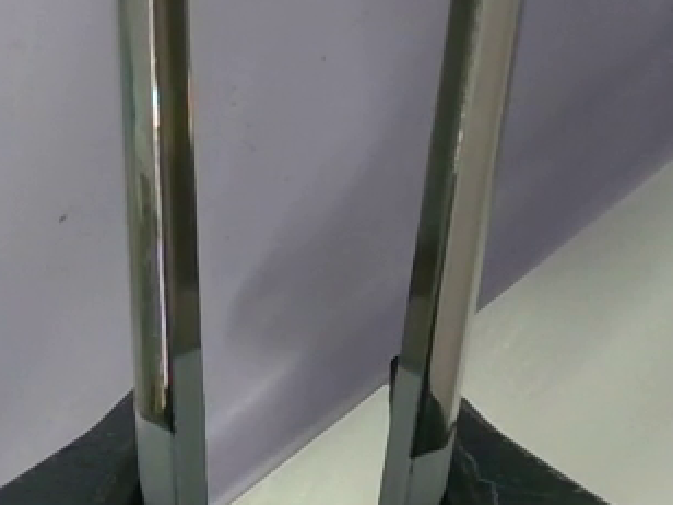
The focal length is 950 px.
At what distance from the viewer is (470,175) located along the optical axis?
0.278 ft

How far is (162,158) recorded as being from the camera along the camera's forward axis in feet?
0.265

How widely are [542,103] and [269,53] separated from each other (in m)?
0.040

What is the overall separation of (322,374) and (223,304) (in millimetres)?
21

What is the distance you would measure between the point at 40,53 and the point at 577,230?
3.27 inches

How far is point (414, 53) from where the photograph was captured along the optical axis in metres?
0.135

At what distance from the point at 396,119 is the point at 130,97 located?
0.067 m

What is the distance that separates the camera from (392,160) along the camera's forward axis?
14.4 centimetres

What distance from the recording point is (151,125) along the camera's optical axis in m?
0.080

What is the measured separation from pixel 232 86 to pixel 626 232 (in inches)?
2.64

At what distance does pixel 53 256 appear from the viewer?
15.5 centimetres

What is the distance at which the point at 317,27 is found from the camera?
133 mm

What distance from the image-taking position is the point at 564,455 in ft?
0.593

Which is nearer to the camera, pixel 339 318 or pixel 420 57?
pixel 420 57

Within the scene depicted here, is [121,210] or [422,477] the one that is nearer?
[422,477]

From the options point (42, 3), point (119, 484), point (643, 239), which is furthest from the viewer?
point (643, 239)

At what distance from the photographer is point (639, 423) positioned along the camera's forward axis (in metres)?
0.176

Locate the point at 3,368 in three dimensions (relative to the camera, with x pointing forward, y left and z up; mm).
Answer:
(168, 60, -21)

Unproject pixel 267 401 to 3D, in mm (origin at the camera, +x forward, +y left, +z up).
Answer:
(169, 12, -27)

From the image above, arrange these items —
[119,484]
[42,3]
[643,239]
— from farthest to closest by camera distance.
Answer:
[643,239] → [42,3] → [119,484]

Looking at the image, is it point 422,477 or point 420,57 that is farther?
point 420,57

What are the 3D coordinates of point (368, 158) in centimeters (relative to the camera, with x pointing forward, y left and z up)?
(14.4, -0.5, 1.4)

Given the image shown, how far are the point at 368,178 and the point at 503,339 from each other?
0.135ft
